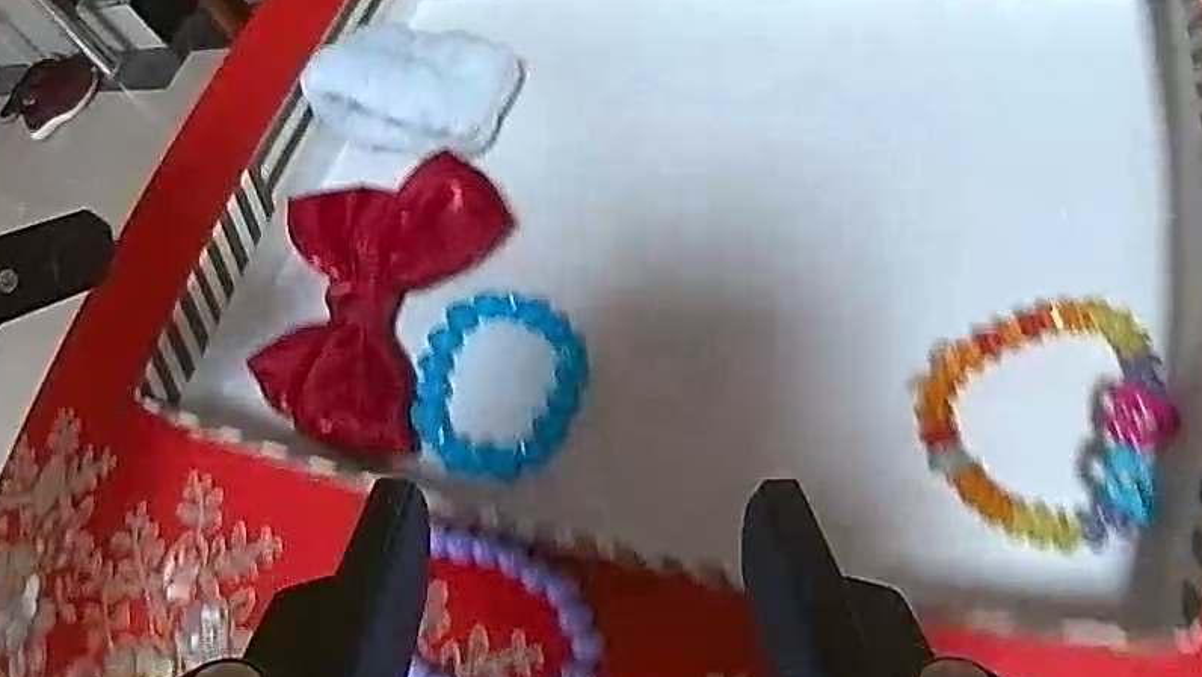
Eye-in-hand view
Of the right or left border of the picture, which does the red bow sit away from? right
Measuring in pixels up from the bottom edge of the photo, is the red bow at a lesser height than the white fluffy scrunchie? yes
